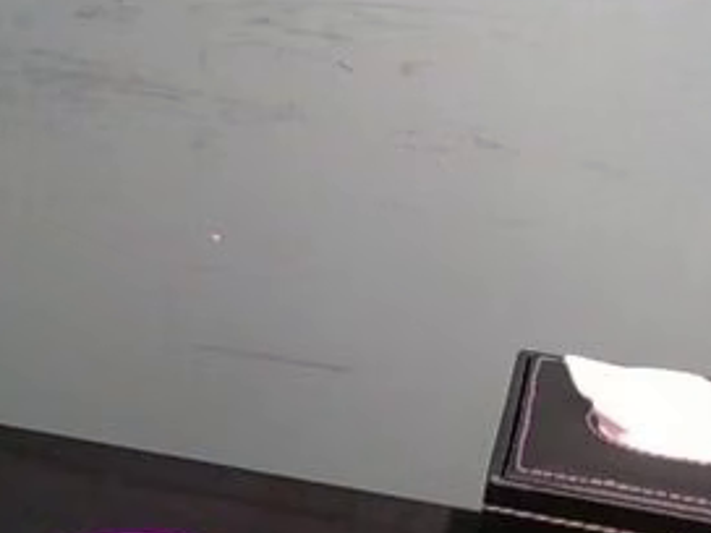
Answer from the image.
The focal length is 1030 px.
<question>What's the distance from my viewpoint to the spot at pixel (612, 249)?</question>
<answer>0.700 meters</answer>
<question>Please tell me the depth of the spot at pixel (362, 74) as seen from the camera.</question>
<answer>0.708 meters</answer>
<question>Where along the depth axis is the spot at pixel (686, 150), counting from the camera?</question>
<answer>0.674 meters</answer>
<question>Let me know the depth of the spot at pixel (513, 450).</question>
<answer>0.348 meters</answer>
